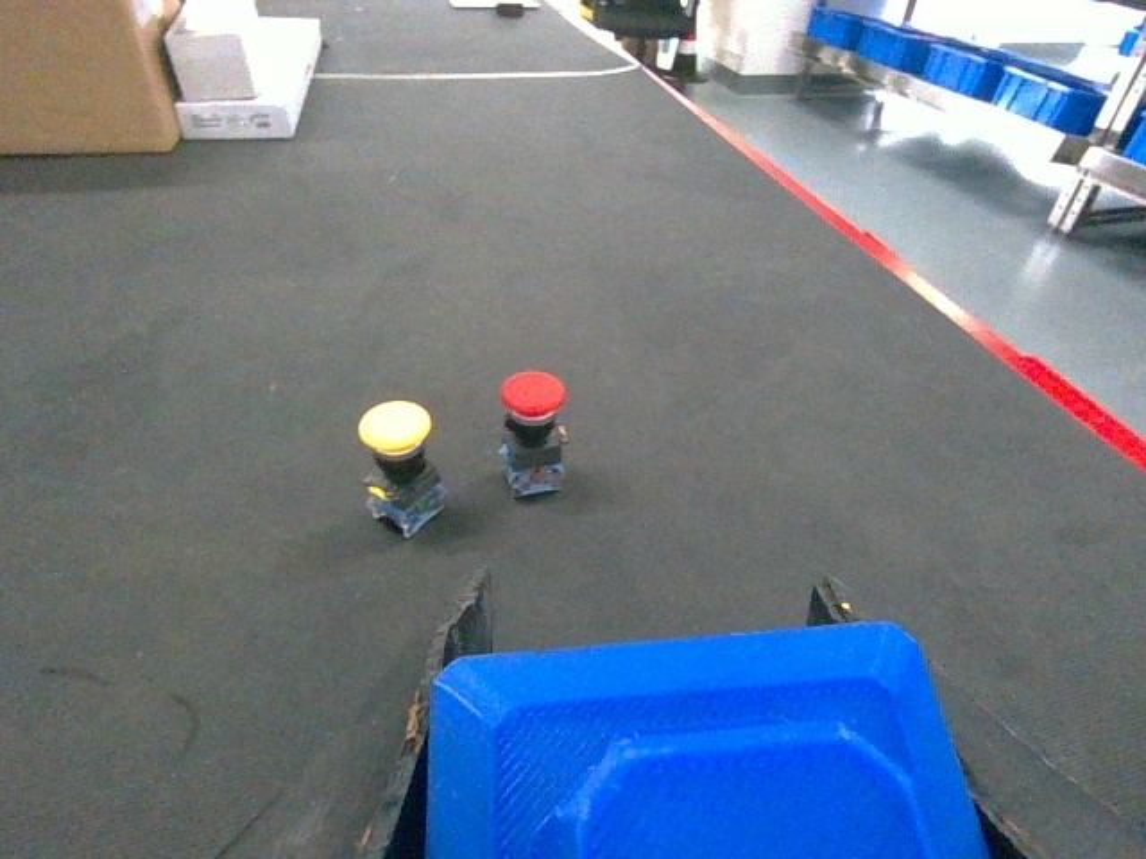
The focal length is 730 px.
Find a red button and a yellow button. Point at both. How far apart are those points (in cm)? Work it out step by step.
Red button: at (530, 394), depth: about 43.2 cm
Yellow button: at (396, 428), depth: about 40.3 cm
Gap across the image: about 7.5 cm
Depth gap = 43.2 - 40.3 = 2.9 cm
Straight-line distance = sqrt(gap across the image^2 + depth gap^2) = sqrt(7.5^2 + 2.9^2) = 8.0 cm
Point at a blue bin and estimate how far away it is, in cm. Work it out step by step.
Pixel: (790, 741)
Opposite edges: (430, 740), (949, 740)
Size in pixels = 949 - 430 = 519 px
Actual size: about 4.6 cm
Depth = focal length * actual size / size in pixels = 730 * 4.6 / 519 = 6.5 cm
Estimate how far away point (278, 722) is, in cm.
35.0
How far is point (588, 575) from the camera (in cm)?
42.9
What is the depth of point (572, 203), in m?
0.871
